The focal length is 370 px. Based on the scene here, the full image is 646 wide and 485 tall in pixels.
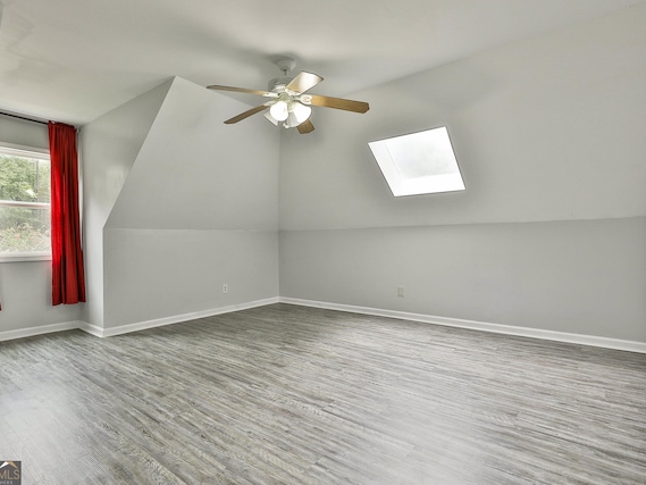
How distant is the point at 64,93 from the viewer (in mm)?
3589

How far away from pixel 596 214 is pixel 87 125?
5665 mm

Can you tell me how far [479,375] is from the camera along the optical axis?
115 inches

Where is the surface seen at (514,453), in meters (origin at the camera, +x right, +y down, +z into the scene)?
(0.96, 1.06, 1.88)

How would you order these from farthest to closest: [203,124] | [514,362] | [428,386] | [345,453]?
[203,124], [514,362], [428,386], [345,453]

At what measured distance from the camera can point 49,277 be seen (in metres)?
4.40

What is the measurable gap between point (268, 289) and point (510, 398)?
425cm

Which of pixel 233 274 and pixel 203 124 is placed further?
pixel 233 274

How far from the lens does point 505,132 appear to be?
11.3 ft

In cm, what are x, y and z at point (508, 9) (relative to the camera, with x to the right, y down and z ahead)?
(127, -161, 258)

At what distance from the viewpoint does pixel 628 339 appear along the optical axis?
11.6 ft

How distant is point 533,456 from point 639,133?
265 cm

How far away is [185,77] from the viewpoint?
3470mm

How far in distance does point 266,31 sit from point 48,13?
1.44m

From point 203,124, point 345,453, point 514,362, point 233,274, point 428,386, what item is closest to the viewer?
point 345,453

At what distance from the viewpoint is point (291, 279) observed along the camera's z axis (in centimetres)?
619

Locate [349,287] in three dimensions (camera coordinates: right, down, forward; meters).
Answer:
(0.39, 0.68, 5.52)

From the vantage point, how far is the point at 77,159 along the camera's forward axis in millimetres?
4560

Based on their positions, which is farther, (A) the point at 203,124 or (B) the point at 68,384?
(A) the point at 203,124

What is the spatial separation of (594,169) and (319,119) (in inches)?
110

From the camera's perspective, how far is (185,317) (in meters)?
4.90

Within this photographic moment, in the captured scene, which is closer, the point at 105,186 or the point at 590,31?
the point at 590,31

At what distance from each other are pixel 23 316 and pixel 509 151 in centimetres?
558
